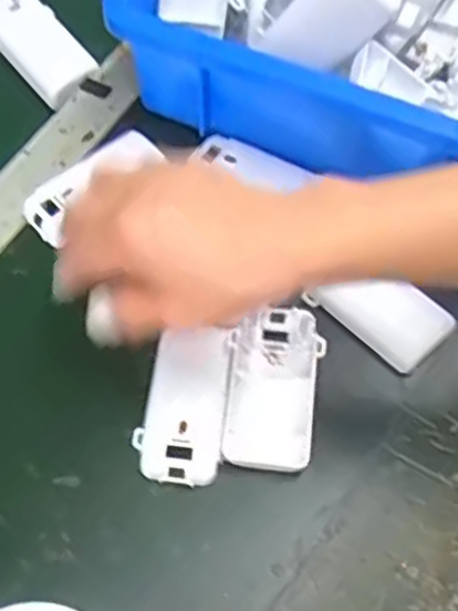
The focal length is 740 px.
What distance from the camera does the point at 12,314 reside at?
441 millimetres

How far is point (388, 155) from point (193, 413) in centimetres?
18.2

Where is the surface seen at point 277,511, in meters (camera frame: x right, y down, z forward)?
(0.025, 0.106, 0.375)

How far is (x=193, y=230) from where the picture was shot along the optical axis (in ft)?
1.058

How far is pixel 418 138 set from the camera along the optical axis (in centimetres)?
42.5

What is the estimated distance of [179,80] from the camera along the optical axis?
0.486 metres

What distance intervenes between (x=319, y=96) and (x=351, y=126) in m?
0.024

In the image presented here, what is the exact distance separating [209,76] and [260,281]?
195mm

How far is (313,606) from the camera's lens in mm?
349

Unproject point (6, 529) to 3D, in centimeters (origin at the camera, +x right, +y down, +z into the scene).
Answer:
(-11.5, 11.5, 36.4)

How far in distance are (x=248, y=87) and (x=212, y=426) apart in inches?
7.81

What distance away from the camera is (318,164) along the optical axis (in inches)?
18.66

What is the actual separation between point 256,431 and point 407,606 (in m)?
0.114

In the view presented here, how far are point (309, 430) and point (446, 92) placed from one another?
0.220 metres

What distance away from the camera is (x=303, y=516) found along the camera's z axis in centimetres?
37.5

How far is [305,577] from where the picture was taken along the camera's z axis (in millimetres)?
357

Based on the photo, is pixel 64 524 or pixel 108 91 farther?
pixel 108 91

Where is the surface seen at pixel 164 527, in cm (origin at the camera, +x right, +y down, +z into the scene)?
(-3.3, 11.4, 37.0)

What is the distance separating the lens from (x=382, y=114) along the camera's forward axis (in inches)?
16.79

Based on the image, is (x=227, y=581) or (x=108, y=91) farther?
(x=108, y=91)
